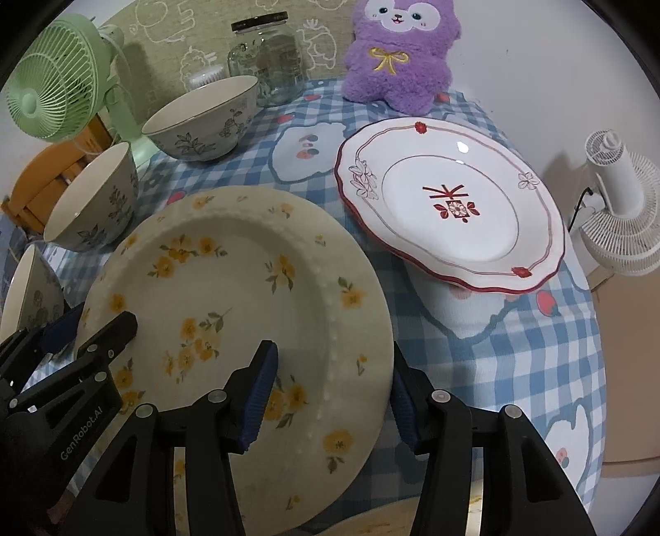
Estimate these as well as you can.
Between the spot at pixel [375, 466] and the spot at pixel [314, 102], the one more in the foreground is the spot at pixel [375, 466].
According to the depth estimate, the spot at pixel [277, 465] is 0.08 meters from the camera.
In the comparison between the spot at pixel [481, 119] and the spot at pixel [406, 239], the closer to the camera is the spot at pixel [406, 239].
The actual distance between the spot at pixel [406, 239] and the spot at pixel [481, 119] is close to 0.28 meters.
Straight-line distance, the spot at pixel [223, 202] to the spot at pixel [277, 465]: 0.15 meters.
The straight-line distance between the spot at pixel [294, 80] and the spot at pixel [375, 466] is 0.40 meters.
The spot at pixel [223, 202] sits 0.14 meters from the camera.
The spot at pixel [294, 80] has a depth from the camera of 0.26 meters.
